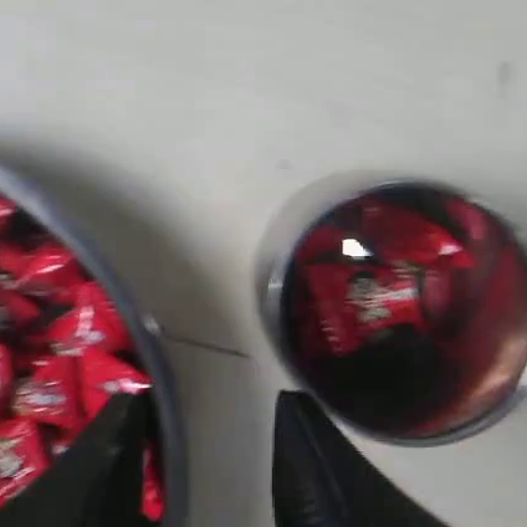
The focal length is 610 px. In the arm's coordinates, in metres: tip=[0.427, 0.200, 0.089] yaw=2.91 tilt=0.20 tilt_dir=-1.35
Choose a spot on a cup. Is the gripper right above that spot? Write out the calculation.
Cup: at (523, 372)
Where the gripper would land: (233, 307)
Offset right in the picture: about 0.073 m
Offset up in the picture: about 0.004 m
Picture right, in the arm's axes = (cos(yaw), sin(yaw)) = (cos(2.91), sin(2.91)) = (-0.973, 0.230)
Picture up, in the arm's axes = (-sin(yaw), cos(yaw)) = (-0.230, -0.973)
Move = offset right * picture right + offset up * picture up = 0.073 * (-0.973, 0.230) + 0.004 * (-0.230, -0.973) = (-0.072, 0.013) m
New position = tip + move = (0.427, 0.200) + (-0.072, 0.013) = (0.355, 0.213) m
Length of the move = sqrt((-0.072)^2 + 0.013^2) = 0.073 m
Lined up (within 0.02 m)? 0.073 >= 0.02, so no
